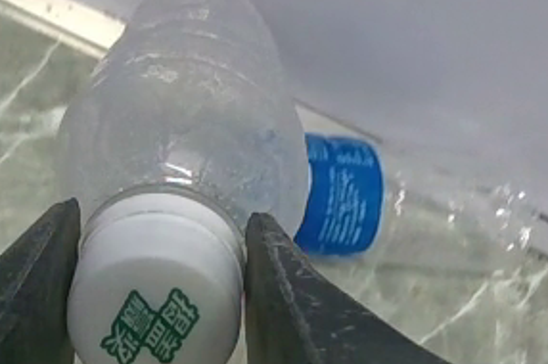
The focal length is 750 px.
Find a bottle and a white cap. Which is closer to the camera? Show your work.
Bottle: at (182, 136), depth ~ 16.2 cm
White cap: at (156, 295), depth ~ 12.8 cm
Compare the depths: 12.8 < 16.2
Answer: white cap
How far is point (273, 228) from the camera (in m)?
0.130
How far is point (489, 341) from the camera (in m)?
0.445
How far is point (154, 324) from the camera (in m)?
0.128
